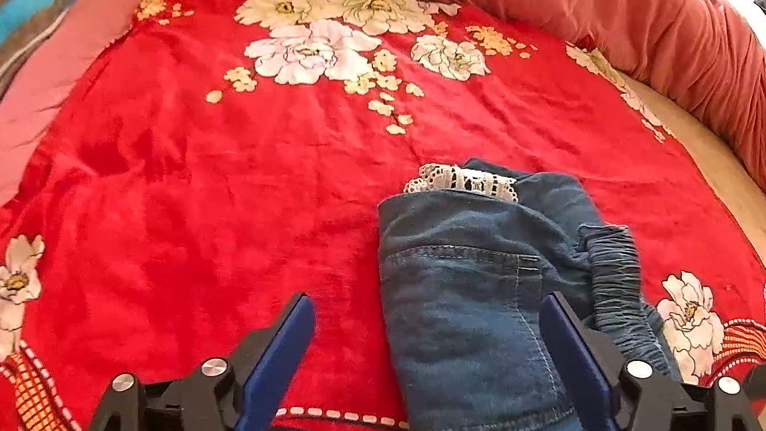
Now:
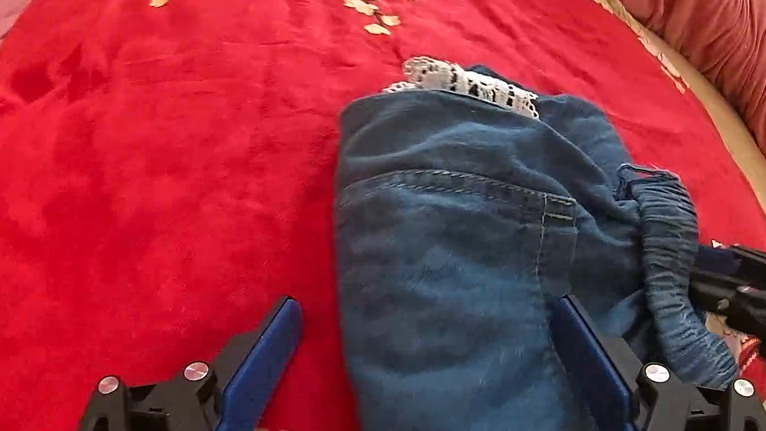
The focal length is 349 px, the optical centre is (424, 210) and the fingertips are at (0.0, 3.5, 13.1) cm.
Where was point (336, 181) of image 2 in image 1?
[380, 252]
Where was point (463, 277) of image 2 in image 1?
[464, 308]
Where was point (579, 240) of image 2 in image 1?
[544, 283]
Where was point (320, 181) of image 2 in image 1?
[366, 251]
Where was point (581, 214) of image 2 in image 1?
[545, 266]
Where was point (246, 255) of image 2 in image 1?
[319, 301]
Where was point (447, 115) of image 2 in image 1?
[451, 207]
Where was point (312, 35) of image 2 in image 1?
[346, 138]
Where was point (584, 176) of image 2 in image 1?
[550, 238]
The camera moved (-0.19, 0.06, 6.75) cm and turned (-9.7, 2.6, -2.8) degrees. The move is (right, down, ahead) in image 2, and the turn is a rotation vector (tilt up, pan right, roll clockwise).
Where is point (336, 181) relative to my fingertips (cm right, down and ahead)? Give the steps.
Same point in image 1: (380, 252)
Lens distortion: small
With the camera's turn undone = (380, 252) rotated by (9.7, -2.6, 2.8) degrees = (364, 190)
Disparity in x = 364 - 336 = 28 px
Pixels from centre = 364 - 424 = -60 px
Depth = (focal length · move right - pixels from centre · move ahead) / disparity = (349 · (-0.19) - (-60) · 6.75) / 28 = (-66.31 - (-405)) / 28 = 338.69 / 28 = 12.1 cm
Right of the camera = (x - centre x) · depth / focal length = (336 - 424) · 12.1 / 349 = -3.1 cm
Down from the camera = (y - centre y) · depth / focal length = (181 - 210) · 12.1 / 349 = -1.0 cm
From the fingertips = (right, down, depth) - fingertips = (-3.1, -1.0, 12.1) - (0.0, 3.5, 13.1) = (-3.1, -4.5, -1.0) cm
Would closing now pinch that exact spot? no
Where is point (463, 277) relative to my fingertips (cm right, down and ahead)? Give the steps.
Same point in image 1: (464, 308)
Lens distortion: too large to triangulate
Depth by eye ≈ 9.7 cm
Right of the camera = (x - centre x) · depth / focal length = (463 - 424) · 9.7 / 349 = 1.1 cm
Down from the camera = (y - centre y) · depth / focal length = (277 - 210) · 9.7 / 349 = 1.9 cm
From the fingertips = (right, down, depth) - fingertips = (1.1, 1.9, 9.7) - (0.0, 3.5, 13.1) = (1.1, -1.6, -3.4) cm
Would closing now pinch that exact spot? no
